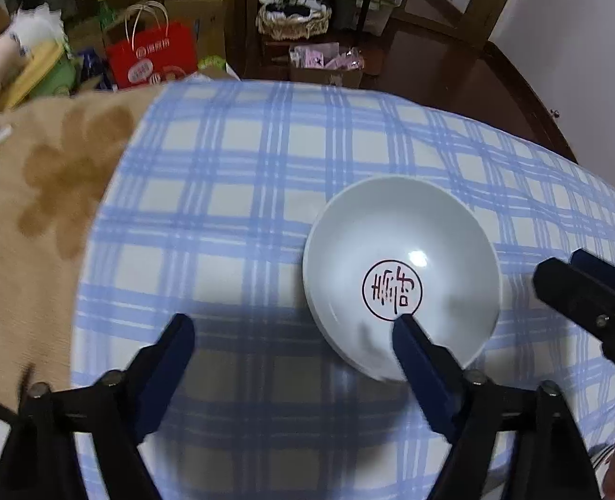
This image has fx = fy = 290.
- distance from camera to the spot at column 209, row 477? Give it in m.
- About 0.120 m.
- Who's closer to the camera, the spot at column 459, row 82 or the spot at column 360, row 469?
- The spot at column 360, row 469.
- Of the spot at column 402, row 143 and the spot at column 387, row 80, which one is farther from the camera?
- The spot at column 387, row 80.
- How far does the camera sit from the spot at column 422, row 313? Give it in m.
- About 0.177 m.
- Estimate the distance between the camera and the spot at column 325, row 486. Give it in m.
- About 0.128 m.
- Could you tell me how far apart the spot at column 459, row 82 and the spot at column 209, row 477 really are? Give it in m.
- About 1.596 m.
- Tell me how far it is between the spot at column 402, row 143 and the spot at column 422, row 313. Give it in m.
- About 0.134 m.
